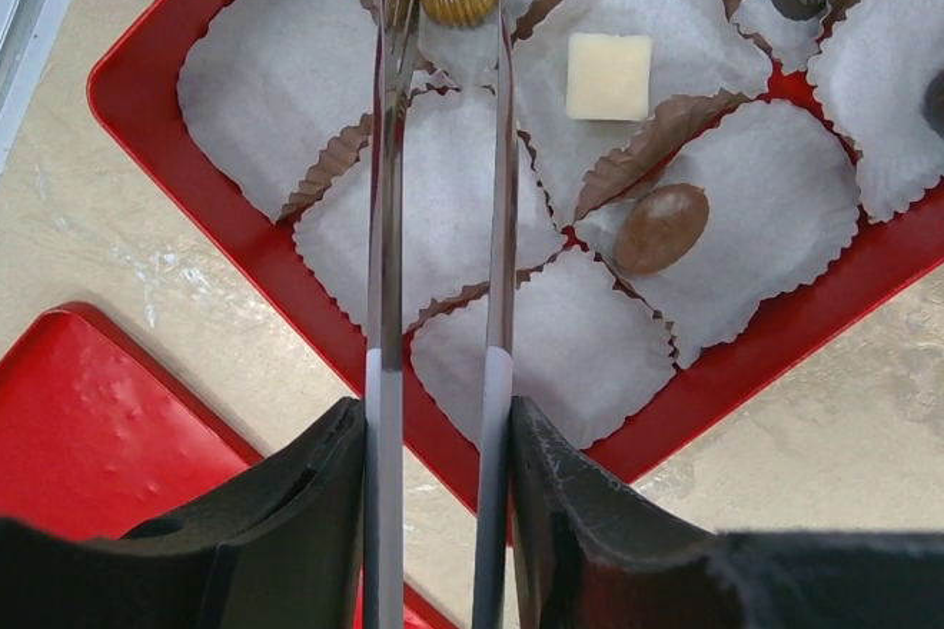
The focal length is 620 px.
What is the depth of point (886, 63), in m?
0.20
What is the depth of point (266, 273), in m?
0.19
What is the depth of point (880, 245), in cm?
19.7
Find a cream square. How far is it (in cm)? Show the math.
Position in the image: (608, 75)
Opposite edges: (606, 121), (610, 35)
Span in pixels = sqrt((610 - 606)^2 + (121 - 35)^2) = 86 px
Real span: about 2.7 cm
Depth = focal length * real span / span in pixels = 620 * 2.7 / 86 = 19.5 cm
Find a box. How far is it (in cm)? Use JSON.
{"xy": [215, 207], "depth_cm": 19.4}
